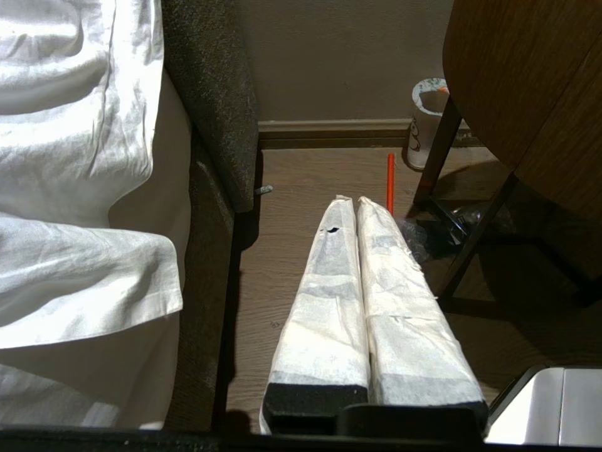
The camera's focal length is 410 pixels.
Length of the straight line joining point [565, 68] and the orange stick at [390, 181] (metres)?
Roughly 0.652 metres in a straight line.
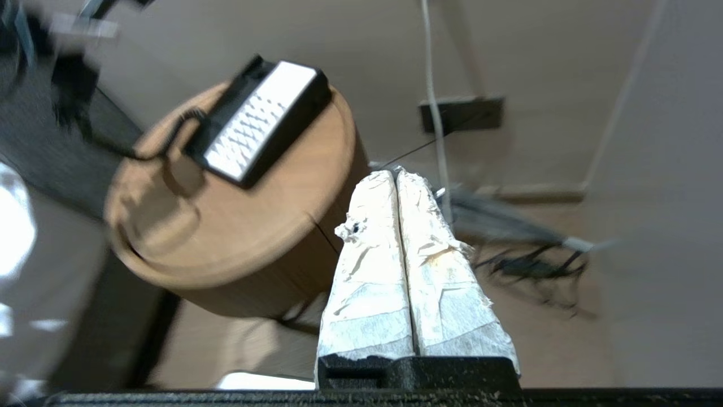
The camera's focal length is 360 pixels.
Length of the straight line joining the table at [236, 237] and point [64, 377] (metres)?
Roughly 0.680 metres in a straight line.
